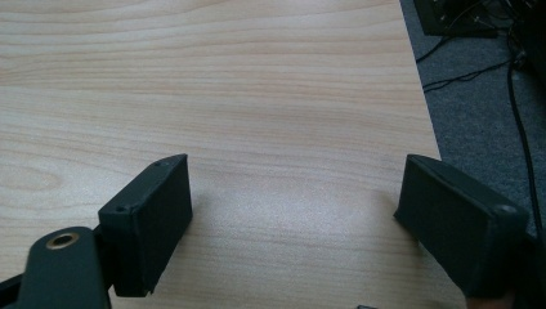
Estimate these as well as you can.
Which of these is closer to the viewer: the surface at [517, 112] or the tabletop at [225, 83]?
The tabletop at [225, 83].
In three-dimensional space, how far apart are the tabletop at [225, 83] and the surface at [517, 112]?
116.6 cm.
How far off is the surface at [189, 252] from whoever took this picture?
9.5 cm.
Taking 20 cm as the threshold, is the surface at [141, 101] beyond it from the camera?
No.
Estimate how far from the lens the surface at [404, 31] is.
15.5 cm.
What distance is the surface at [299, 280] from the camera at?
9.1 cm.
